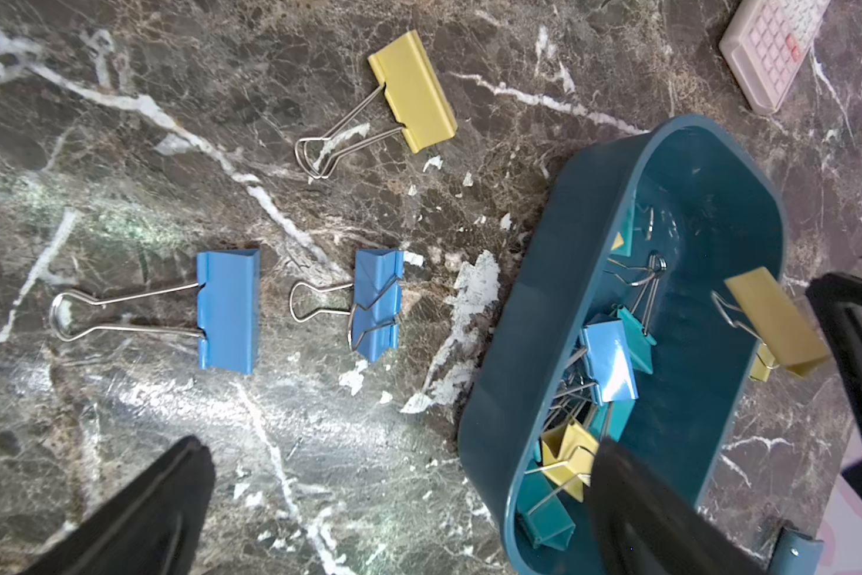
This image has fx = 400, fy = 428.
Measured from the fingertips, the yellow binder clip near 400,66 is 0.160 m away.
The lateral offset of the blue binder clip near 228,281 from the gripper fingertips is 0.074 m to the left.
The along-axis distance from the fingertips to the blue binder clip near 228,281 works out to 0.085 m.
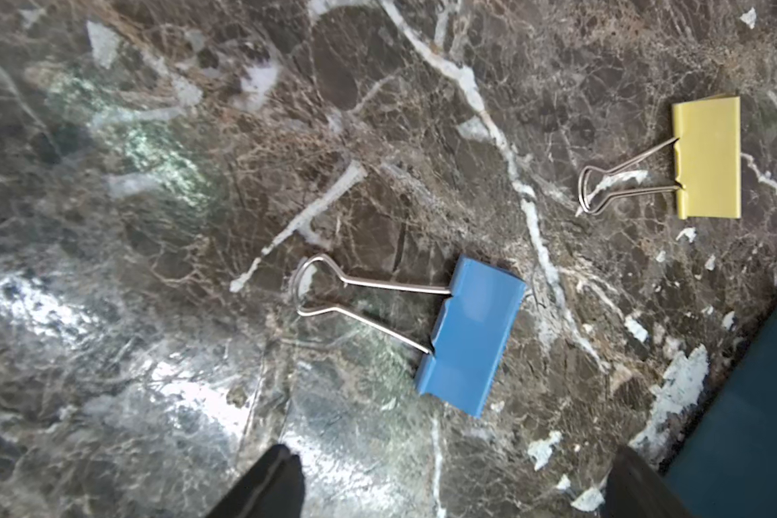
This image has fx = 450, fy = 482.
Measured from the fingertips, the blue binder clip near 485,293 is 0.076 m away.
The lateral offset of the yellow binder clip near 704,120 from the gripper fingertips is 0.111 m to the right.
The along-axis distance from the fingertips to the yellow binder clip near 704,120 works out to 0.131 m.
